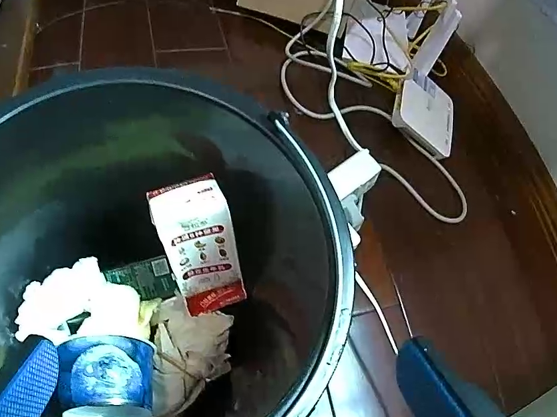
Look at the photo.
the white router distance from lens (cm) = 56.9
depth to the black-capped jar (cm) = Not found.
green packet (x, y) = (140, 275)
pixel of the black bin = (327, 188)
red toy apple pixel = No red toy apple in view.
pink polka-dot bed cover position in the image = Not in frame.
